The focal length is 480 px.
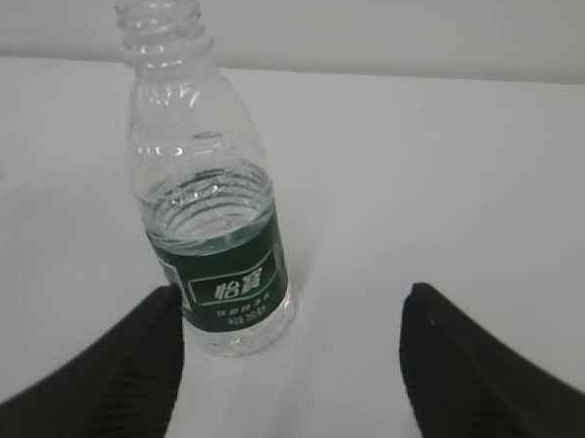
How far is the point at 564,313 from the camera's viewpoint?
0.821ft

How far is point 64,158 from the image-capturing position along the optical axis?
0.425 meters

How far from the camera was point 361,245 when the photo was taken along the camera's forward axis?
1.001 ft

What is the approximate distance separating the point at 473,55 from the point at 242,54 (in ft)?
0.784

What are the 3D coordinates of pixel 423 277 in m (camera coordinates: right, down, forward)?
(0.075, 0.033, 0.279)

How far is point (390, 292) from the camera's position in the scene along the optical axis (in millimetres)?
273

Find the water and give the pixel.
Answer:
[211,210]

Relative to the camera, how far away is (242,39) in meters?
0.513

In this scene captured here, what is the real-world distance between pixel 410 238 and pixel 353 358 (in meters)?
0.095

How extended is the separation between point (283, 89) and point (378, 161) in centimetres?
16.4

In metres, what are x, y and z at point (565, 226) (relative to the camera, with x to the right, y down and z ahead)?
(0.166, 0.005, 0.299)

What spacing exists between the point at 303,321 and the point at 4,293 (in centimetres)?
18.9

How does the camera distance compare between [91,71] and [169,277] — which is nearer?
[169,277]

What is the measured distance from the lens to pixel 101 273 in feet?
1.013

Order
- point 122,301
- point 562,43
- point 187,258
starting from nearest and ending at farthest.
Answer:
point 187,258 < point 122,301 < point 562,43

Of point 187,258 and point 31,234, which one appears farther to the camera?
point 31,234

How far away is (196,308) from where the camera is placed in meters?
0.231

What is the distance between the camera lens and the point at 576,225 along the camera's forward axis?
29.8 cm
